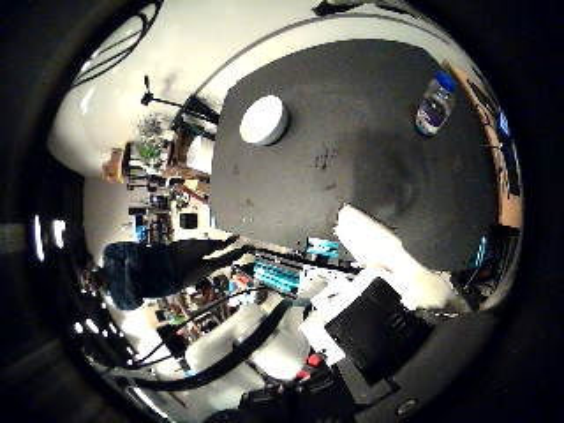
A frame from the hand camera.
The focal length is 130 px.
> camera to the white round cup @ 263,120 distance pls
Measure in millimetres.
468
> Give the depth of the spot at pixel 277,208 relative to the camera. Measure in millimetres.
435
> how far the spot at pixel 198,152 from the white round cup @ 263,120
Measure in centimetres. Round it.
80
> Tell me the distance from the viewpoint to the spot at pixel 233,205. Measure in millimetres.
563
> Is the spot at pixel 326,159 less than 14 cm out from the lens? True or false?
False.
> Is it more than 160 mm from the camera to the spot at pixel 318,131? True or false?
True.
